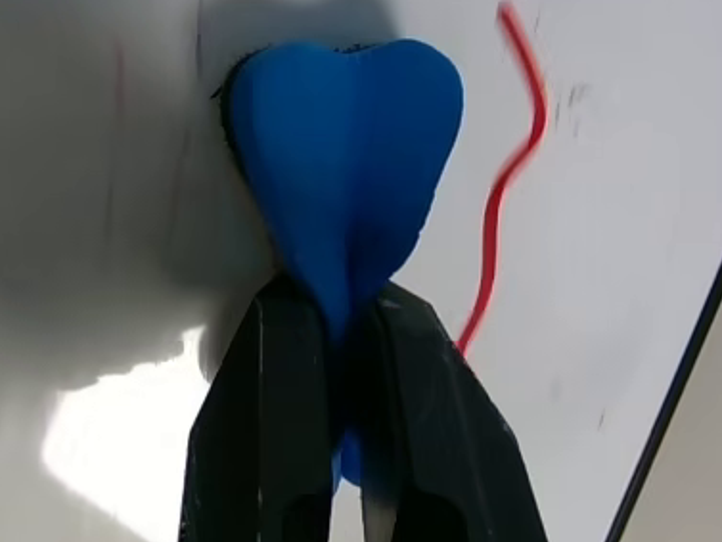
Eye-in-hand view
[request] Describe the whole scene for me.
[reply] Two dark gripper fingers are pinching a blue, soft-looking object against a glossy white surface that looks like a whiteboard. A wavy red line runs down the surface to the right, and there are faint smudges around it. A bright glare shows at the lower left and a dark edge crosses the lower right corner.
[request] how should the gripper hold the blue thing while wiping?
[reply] Firm pinch at its middle, dark underside flat on the board.
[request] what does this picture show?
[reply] A gripper squeezing a blue eraser-like object on a white board next to a red marker line.
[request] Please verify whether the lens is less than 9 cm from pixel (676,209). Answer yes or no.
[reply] No.
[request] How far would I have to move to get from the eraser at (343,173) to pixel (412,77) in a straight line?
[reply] Roughly 1.8 cm.
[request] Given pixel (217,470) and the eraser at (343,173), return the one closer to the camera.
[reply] Pixel (217,470).
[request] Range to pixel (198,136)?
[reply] Roughly 11.9 cm.
